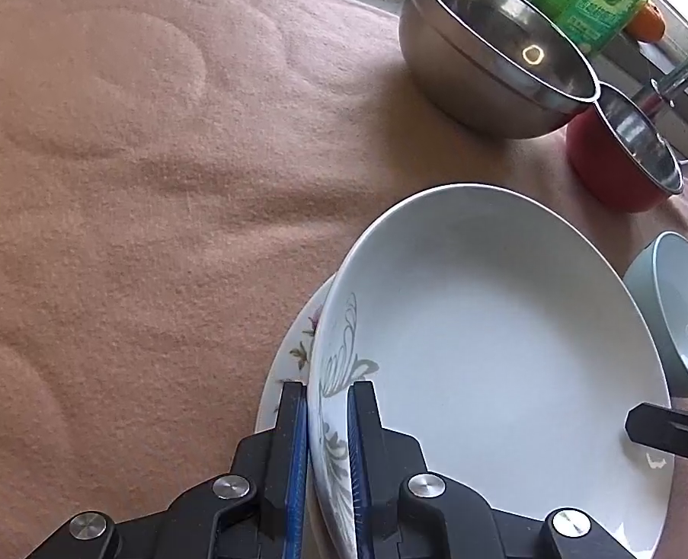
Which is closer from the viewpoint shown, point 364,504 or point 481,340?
point 364,504

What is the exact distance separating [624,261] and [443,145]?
17.1 centimetres

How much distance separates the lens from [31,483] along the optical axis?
0.421 ft

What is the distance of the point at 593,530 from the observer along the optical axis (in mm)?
63

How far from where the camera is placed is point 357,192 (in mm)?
229

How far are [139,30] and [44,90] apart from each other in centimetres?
7.0

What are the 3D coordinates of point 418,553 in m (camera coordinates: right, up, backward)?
(0.013, -0.045, -0.067)

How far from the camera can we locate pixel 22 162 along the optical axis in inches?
6.71

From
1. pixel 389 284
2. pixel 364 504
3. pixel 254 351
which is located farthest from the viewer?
pixel 254 351

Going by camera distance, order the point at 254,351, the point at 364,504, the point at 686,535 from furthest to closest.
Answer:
the point at 686,535 > the point at 254,351 > the point at 364,504

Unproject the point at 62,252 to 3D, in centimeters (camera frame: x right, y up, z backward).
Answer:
(-11.4, 1.1, -16.5)

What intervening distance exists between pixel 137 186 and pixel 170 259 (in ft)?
0.126

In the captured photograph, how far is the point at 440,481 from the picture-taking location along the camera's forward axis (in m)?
0.079

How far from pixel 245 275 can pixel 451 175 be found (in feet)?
0.458

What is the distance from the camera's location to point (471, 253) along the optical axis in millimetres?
180

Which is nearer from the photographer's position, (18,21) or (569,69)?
(18,21)

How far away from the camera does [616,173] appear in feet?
0.947

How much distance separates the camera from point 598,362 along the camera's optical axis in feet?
0.633

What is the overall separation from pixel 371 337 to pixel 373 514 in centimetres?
7.9

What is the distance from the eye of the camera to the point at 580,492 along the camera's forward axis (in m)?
0.169

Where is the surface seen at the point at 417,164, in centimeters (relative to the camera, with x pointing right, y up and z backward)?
(4.1, 6.4, -25.6)

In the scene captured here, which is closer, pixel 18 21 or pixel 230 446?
pixel 230 446

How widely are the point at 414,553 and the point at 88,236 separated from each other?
16.9 centimetres
